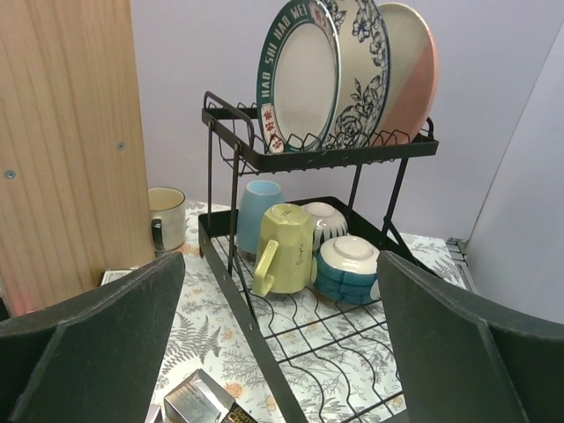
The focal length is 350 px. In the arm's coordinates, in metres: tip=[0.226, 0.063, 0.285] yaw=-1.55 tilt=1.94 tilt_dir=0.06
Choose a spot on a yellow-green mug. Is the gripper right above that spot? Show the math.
Yellow-green mug: at (286, 268)
Going straight down, the gripper lands: below the picture
Error right in the picture ≈ 0.023 m
Error up in the picture ≈ 0.260 m
Picture right, in the arm's axes = (cos(yaw), sin(yaw)) = (cos(-1.55), sin(-1.55)) = (0.021, -1.000)
Picture up, in the arm's axes = (-sin(yaw), cos(yaw)) = (1.000, 0.021)
Move = error right × picture right + error up × picture up = 0.023 × (0.021, -1.000) + 0.260 × (1.000, 0.021) = (0.260, -0.018) m
Goal = tip + move = (0.226, 0.063) + (0.260, -0.018) = (0.486, 0.045) m
Distance to move = √(0.260² + (-0.018)²) = 0.261 m
Lined up (within 0.02 m)? 0.261 ≥ 0.02, so no
